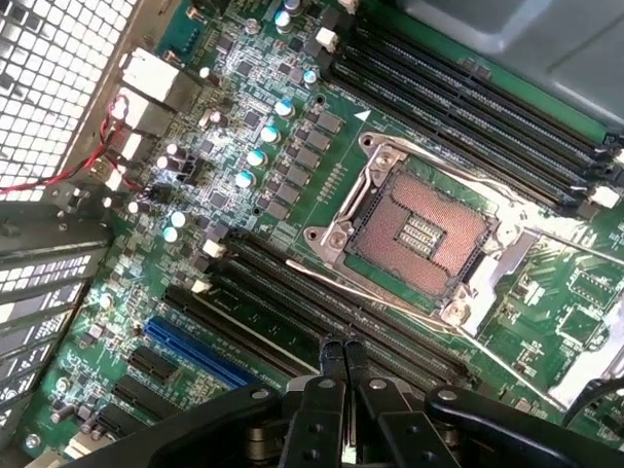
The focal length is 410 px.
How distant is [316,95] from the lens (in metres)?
0.209

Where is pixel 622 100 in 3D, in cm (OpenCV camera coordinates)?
(13.4, -5.7, 17.3)

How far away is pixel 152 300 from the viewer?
22.7 cm

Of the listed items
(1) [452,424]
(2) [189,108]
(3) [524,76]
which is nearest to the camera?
(1) [452,424]

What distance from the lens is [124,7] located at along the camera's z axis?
174mm

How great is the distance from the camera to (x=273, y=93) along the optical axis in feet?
0.696

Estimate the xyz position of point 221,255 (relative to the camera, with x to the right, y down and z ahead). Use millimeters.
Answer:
(-45, 11, 204)

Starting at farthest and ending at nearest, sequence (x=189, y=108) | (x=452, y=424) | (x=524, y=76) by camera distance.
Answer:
1. (x=189, y=108)
2. (x=524, y=76)
3. (x=452, y=424)

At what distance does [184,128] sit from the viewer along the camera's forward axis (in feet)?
0.719

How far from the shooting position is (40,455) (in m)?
0.240

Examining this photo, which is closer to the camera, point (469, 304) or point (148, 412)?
point (469, 304)

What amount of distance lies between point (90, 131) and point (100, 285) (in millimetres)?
89

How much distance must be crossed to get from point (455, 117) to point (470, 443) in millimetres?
152

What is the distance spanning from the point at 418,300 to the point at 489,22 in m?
0.134

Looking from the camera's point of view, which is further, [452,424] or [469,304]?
[469,304]

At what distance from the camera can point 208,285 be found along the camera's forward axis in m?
0.203

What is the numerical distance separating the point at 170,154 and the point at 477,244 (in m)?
0.163

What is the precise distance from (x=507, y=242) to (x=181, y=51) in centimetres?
19.2

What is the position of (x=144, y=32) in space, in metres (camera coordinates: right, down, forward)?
(-0.079, -0.095, 0.191)

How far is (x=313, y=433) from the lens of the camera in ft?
0.271

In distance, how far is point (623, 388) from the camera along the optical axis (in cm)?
18.0

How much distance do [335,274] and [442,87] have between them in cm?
10.7

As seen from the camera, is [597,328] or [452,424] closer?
[452,424]
